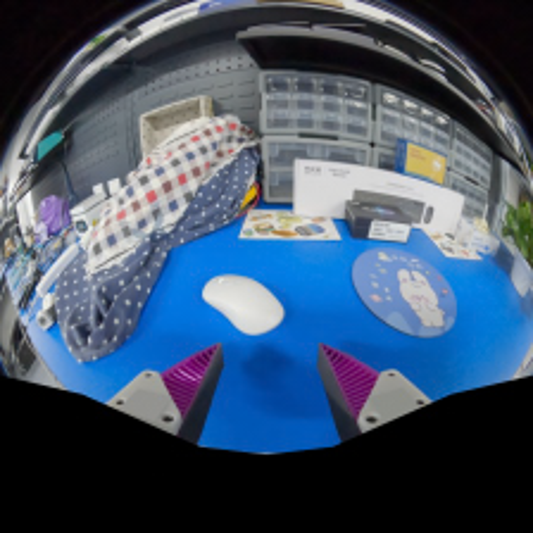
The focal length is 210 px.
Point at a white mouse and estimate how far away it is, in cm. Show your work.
Pixel: (246, 303)
Endpoints: (229, 320), (259, 284)
Size in pixels = sqrt((259 - 229)**2 + (320 - 284)**2) = 47 px
Actual size ~ 6.0 cm
Depth = focal length * actual size / size in pixels = 210 * 6.0 / 47 = 26.8 cm
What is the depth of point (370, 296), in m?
0.278
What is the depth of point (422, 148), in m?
0.328
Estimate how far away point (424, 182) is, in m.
0.379
